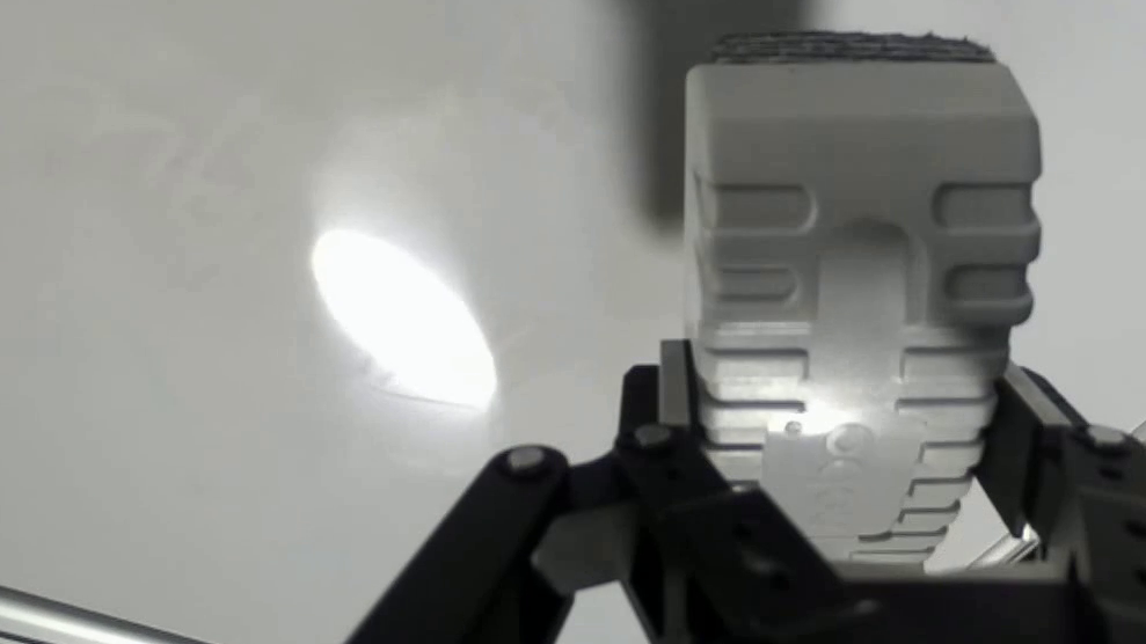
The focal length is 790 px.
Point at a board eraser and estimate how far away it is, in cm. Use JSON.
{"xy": [866, 154], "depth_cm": 12.7}
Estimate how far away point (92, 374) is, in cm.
24.4
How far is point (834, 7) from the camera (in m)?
0.248
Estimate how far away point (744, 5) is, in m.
0.239
